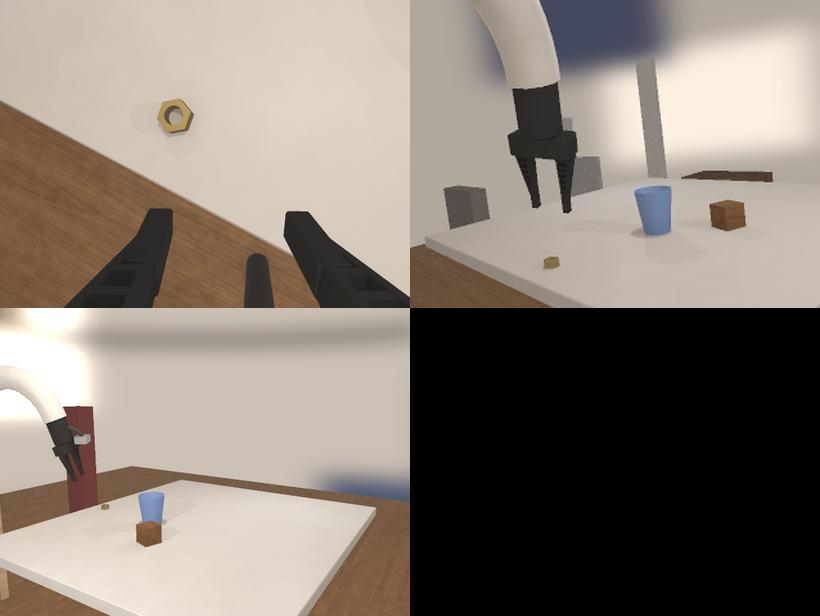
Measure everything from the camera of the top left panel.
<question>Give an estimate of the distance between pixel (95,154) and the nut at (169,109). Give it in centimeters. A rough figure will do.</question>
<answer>115cm</answer>
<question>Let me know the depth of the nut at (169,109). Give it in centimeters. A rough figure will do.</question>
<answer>24cm</answer>
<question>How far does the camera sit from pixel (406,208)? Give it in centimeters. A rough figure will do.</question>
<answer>22cm</answer>
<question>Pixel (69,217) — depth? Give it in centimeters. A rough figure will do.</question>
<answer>130cm</answer>
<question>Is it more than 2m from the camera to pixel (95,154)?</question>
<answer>no</answer>
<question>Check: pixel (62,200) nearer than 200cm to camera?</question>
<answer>yes</answer>
